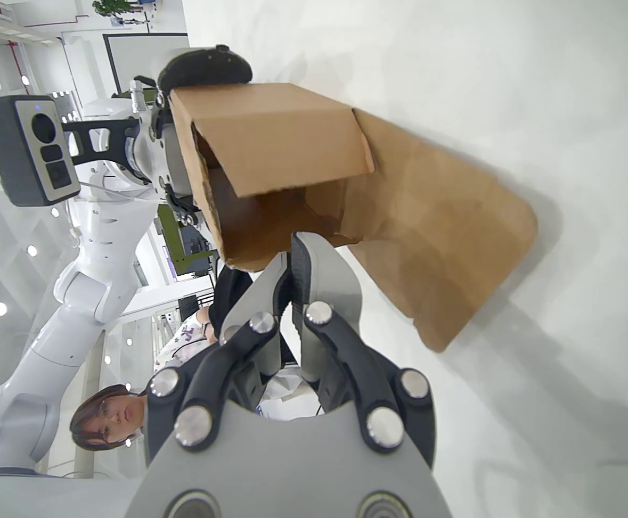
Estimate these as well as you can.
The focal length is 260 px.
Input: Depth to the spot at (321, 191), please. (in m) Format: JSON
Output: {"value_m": 0.177}
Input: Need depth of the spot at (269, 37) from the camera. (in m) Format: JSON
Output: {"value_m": 0.175}
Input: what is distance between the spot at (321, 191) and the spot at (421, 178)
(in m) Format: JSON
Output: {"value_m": 0.084}
